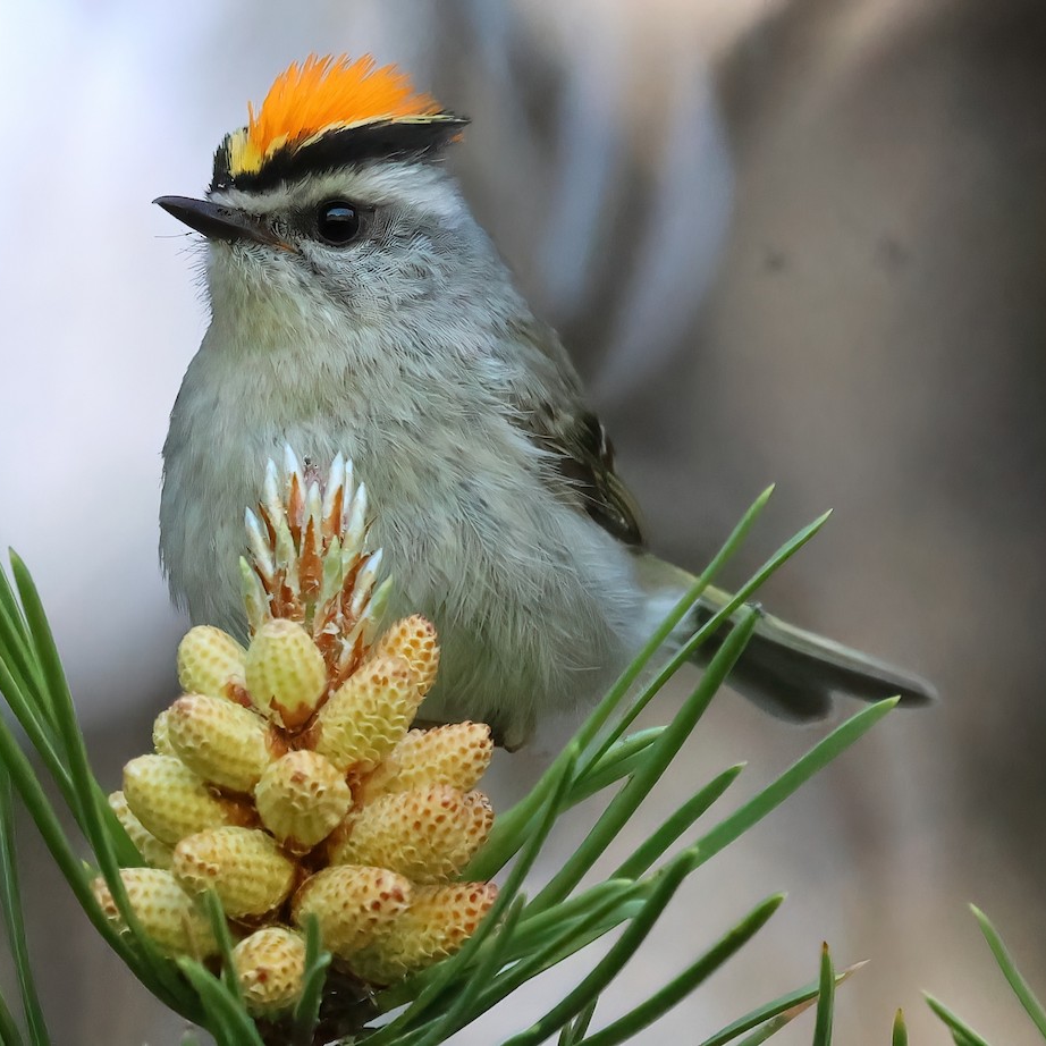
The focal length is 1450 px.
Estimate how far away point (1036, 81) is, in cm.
13.3
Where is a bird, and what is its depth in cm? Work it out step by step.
Pixel: (427, 420)
Endpoints: (214, 158), (796, 719)
Size in pixels = √((796 − 214)² + (719 − 158)²) = 808 px
Actual size ≈ 5.7 cm
Depth = focal length × actual size / size in pixels = 1450 × 5.7 / 808 = 10.2 cm
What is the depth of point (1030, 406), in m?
0.134
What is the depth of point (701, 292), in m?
0.137
